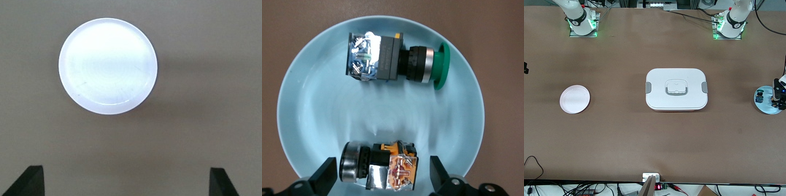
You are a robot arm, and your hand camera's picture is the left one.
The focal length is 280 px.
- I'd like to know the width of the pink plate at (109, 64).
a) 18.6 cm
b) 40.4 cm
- a
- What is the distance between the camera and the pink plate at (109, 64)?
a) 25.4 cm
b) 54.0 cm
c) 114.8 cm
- b
